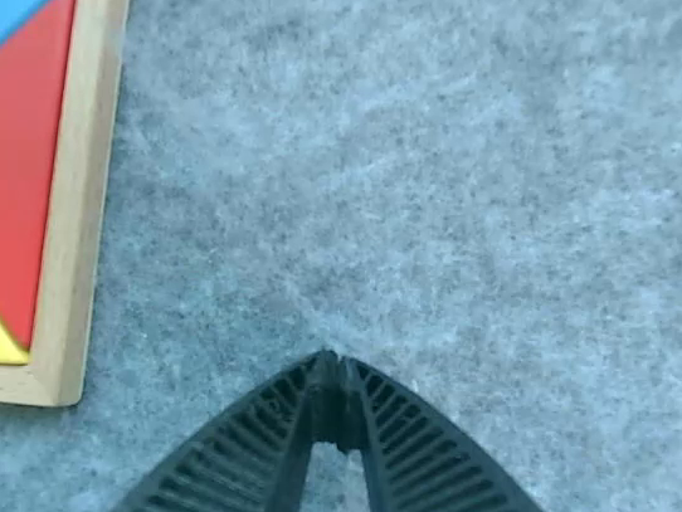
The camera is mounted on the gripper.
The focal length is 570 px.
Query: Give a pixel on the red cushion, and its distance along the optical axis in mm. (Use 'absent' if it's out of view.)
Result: absent
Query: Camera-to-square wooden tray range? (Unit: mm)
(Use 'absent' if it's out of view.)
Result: 152
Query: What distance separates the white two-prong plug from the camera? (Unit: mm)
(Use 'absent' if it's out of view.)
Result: absent
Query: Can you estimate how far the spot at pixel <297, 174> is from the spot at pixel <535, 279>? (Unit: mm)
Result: 64
